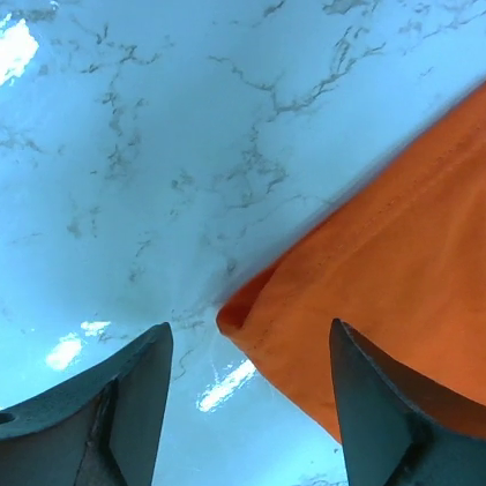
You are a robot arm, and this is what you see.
How far is the orange cloth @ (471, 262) laterally from where the fingertips are in cm? No need to be exact. Say it as you would aloud. -> Right by nine centimetres
How much further along its pointing direction must the tool tip go to reach the level of the orange cloth in cm? No need to be exact. Say it as you would aloud. -> Four centimetres
